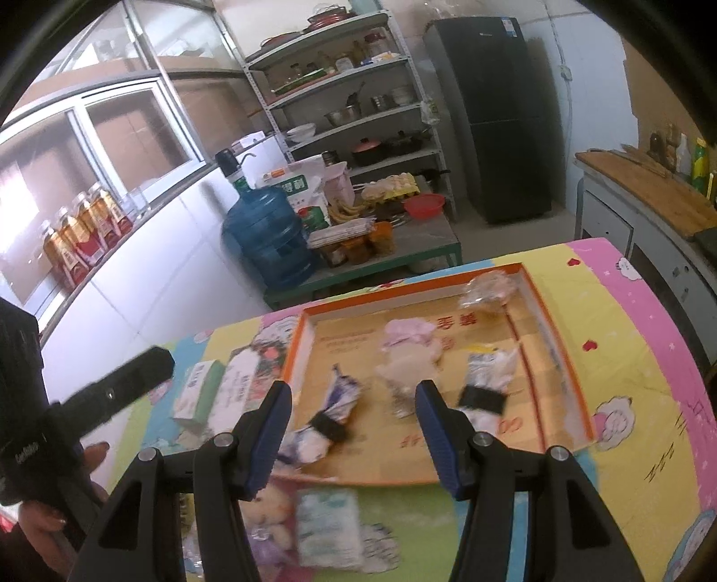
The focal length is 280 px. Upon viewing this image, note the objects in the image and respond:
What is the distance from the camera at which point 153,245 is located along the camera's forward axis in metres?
0.623

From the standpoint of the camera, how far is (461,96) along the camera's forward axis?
3.795 feet

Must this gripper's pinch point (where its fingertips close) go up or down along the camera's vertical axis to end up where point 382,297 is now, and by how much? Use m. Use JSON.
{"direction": "up", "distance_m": 0.056}

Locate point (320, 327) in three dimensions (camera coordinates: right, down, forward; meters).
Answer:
(-0.049, 0.020, 0.388)

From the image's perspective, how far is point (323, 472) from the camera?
238mm

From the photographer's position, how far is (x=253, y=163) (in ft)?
4.096

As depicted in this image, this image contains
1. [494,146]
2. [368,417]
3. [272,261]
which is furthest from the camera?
[494,146]

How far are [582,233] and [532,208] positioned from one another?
927mm

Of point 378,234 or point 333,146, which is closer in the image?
point 378,234

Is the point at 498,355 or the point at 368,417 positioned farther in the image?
the point at 368,417

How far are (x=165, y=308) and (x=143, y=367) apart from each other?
68.4 cm

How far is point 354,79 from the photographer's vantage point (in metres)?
1.481

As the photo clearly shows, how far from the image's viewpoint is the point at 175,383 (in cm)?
43.8

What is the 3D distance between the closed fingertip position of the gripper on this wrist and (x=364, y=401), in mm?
159

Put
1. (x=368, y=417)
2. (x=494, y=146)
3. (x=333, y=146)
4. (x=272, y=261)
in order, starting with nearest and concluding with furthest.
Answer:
1. (x=368, y=417)
2. (x=272, y=261)
3. (x=494, y=146)
4. (x=333, y=146)

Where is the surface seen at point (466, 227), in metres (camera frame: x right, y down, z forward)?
(0.821, -0.627, 1.843)

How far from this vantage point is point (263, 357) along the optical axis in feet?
1.003

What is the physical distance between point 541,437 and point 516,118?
6.121ft

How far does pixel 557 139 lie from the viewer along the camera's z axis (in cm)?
122.0

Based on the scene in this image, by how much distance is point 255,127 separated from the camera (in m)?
1.682

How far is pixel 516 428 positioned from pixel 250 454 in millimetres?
223

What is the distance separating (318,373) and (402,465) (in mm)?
155

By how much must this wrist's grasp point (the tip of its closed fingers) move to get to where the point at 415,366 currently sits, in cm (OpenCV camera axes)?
(5.3, 1.2, 10.9)

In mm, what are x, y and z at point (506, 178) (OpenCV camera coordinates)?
(1012, -902, 1483)

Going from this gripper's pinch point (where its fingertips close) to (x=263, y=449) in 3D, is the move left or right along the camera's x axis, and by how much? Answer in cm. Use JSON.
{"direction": "left", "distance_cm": 3.2}

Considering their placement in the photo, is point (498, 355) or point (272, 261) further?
point (272, 261)

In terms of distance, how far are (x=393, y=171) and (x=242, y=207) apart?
140.7 cm
